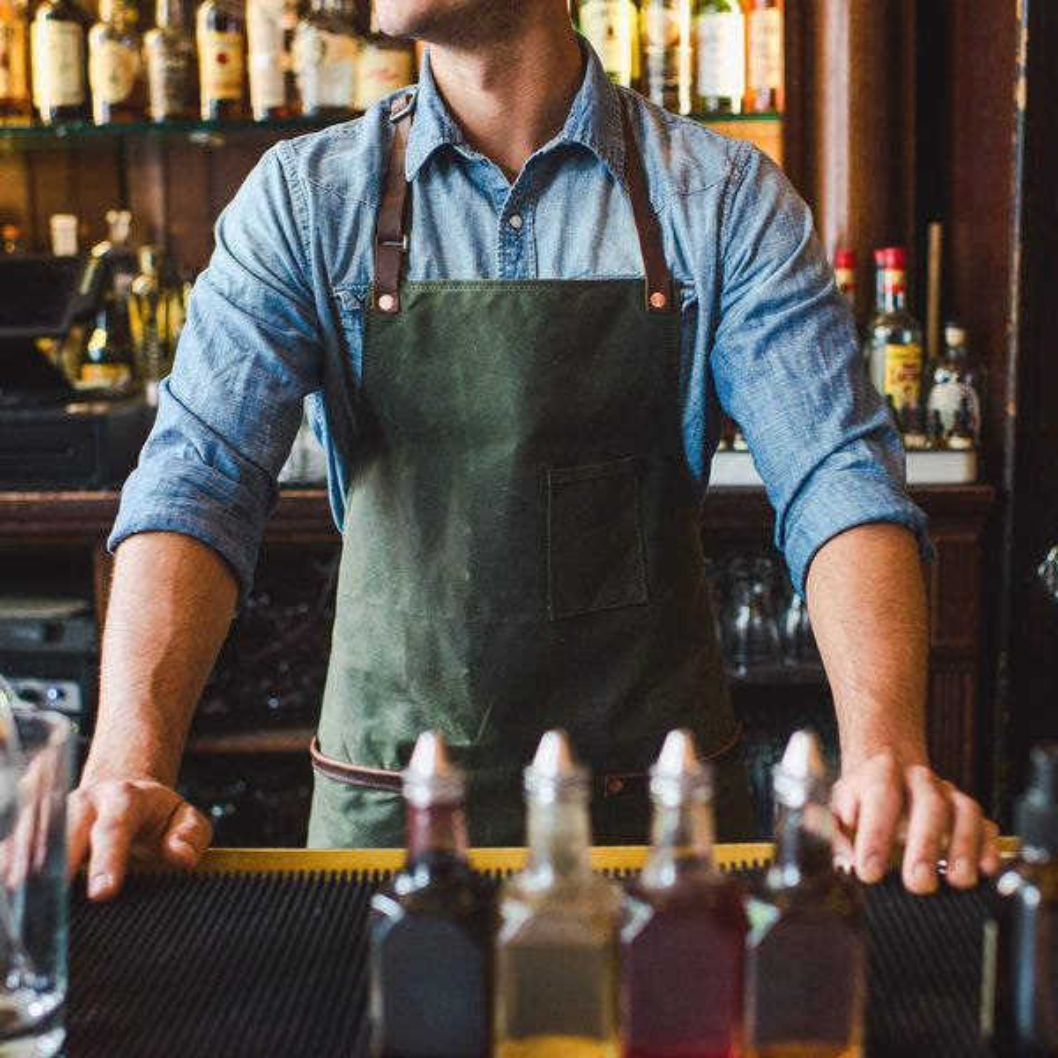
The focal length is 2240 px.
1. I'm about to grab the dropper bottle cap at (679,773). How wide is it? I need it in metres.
0.03
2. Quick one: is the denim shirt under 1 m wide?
yes
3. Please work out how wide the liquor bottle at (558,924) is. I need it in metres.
0.06
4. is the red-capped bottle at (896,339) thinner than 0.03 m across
no
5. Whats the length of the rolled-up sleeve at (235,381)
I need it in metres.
0.32
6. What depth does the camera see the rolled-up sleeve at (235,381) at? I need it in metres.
1.77
